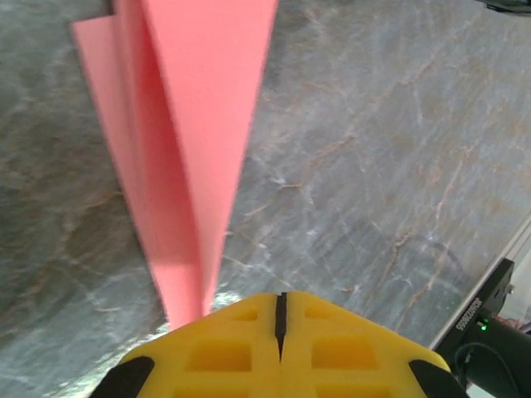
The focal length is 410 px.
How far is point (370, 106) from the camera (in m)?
0.154
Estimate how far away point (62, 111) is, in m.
0.078
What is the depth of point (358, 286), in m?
0.194
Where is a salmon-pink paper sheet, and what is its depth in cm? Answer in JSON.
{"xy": [172, 64], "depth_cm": 8.6}
